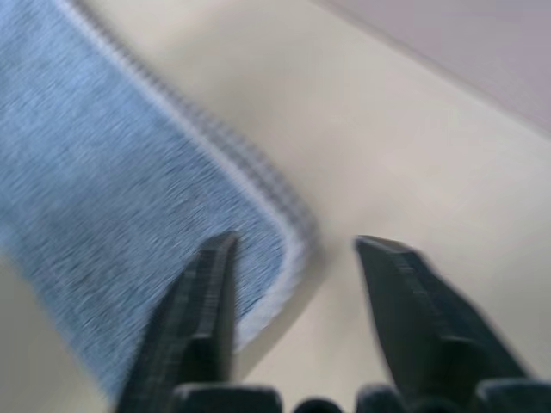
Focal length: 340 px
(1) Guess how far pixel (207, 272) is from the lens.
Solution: It's roughly 2.9 inches from the lens.
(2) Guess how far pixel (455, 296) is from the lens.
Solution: It's roughly 2.7 inches from the lens.
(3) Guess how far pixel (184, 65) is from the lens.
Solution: It's roughly 7.7 inches from the lens.
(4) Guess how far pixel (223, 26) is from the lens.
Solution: It's roughly 8.1 inches from the lens.
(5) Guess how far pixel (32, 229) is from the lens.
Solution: It's roughly 6.5 inches from the lens.
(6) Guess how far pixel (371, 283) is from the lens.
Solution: It's roughly 3.6 inches from the lens.
